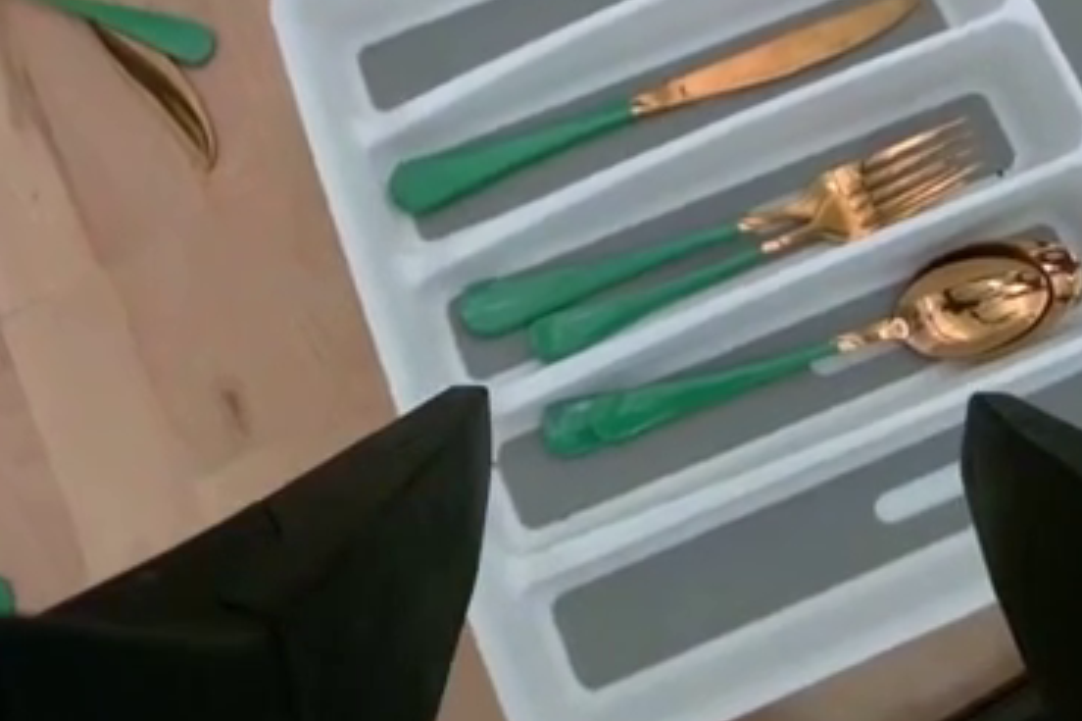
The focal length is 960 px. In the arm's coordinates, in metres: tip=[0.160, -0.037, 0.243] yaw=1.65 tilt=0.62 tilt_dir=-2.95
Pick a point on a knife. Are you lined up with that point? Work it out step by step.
Knife: pixel (654, 98)
Going straight down, the gripper lands at: (723, 479)
Error right in the picture ≈ -0.025 m
Error up in the picture ≈ 0.150 m
Picture right, in the arm's axes = (cos(yaw), sin(yaw)) = (cos(1.65), sin(1.65)) = (-0.079, 0.997)
Picture up, in the arm's axes = (-sin(yaw), cos(yaw)) = (-0.997, -0.079)
Move = error right × picture right + error up × picture up = -0.025 × (-0.079, 0.997) + 0.150 × (-0.997, -0.079) = (-0.148, -0.037) m
New position = tip + move = (0.160, -0.037) + (-0.148, -0.037) = (0.012, -0.074) m
Distance to move = √((-0.148)² + (-0.037)²) = 0.153 m
Lined up (within 0.02 m)? 0.153 ≥ 0.02, so no
